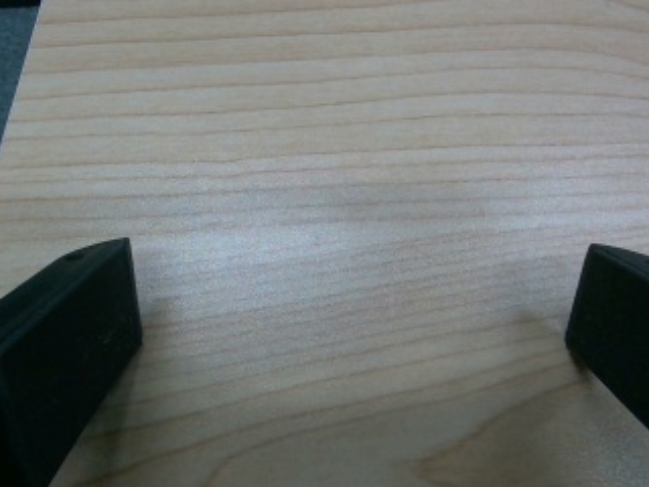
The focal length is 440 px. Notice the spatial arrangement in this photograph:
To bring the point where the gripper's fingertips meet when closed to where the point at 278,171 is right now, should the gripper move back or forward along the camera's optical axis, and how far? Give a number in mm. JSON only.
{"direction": "forward", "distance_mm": 31}

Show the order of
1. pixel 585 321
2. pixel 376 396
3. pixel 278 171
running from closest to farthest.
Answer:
pixel 585 321 < pixel 376 396 < pixel 278 171

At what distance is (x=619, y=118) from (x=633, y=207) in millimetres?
37

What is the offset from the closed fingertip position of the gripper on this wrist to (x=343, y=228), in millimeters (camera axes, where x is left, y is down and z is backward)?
(1, -11, -24)

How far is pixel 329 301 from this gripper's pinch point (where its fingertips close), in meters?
0.018

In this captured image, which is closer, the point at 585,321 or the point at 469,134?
the point at 585,321

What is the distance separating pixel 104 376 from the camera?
3.09 inches

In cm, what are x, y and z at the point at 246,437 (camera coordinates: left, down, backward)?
(2.0, 4.9, -11.1)

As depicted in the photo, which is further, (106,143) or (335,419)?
(106,143)

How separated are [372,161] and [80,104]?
0.340 ft

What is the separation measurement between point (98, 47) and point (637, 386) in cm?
19.2

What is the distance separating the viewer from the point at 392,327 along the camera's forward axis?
0.411 feet

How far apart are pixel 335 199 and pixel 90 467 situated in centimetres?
9.6

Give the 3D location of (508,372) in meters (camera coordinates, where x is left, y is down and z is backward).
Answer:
(-0.050, 0.036, -0.122)

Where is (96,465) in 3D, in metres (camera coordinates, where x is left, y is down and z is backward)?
(0.053, 0.051, -0.099)

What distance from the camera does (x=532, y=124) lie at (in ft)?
0.520

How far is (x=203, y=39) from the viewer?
0.543 ft

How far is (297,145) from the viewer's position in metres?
0.148

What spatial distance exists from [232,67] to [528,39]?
0.386ft

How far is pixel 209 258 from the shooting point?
13.0 cm

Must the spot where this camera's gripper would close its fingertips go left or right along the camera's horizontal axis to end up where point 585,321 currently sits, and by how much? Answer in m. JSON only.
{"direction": "right", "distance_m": 0.050}

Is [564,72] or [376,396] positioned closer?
[376,396]

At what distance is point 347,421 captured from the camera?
4.50 inches

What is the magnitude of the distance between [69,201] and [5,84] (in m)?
1.222

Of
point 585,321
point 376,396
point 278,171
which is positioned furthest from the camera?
point 278,171

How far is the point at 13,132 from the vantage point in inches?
5.65

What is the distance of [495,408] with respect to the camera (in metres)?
0.118
